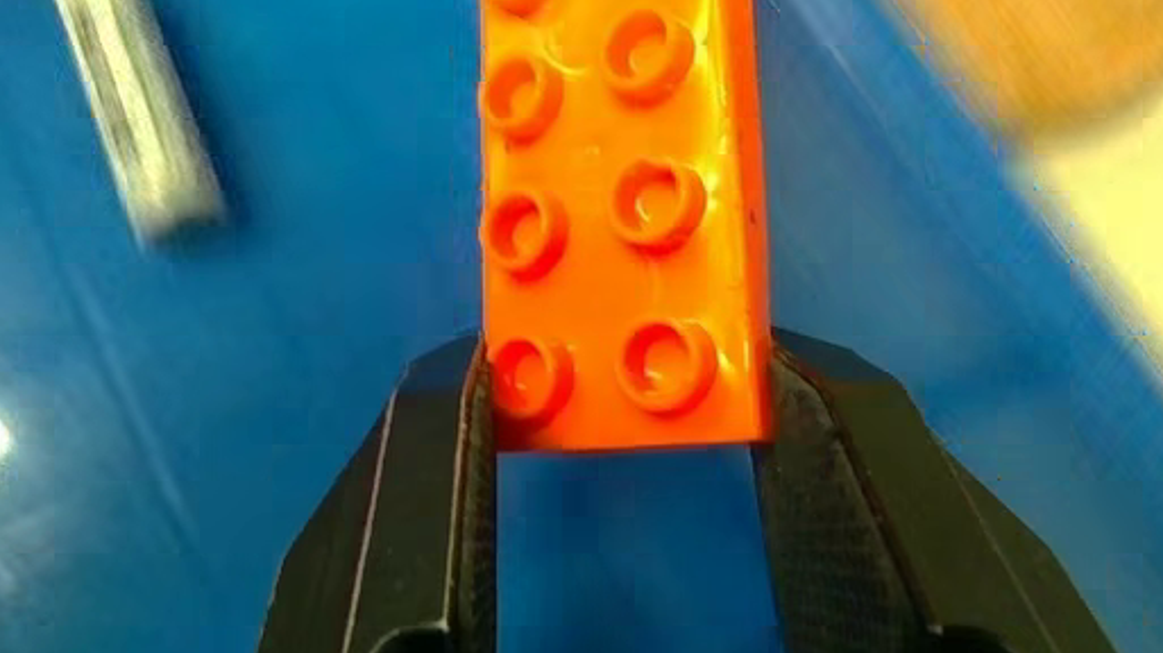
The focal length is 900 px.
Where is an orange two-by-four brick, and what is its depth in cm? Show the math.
Pixel: (624, 153)
Edges: (480, 147), (761, 138)
Size in pixels = √((761 - 480)² + (147 - 138)²) = 281 px
Actual size ≈ 3.0 cm
Distance = focal length × actual size / size in pixels = 900 × 3.0 / 281 = 9.6 cm
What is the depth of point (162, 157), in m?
0.134
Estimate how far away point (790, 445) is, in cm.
7.8
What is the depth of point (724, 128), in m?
0.087
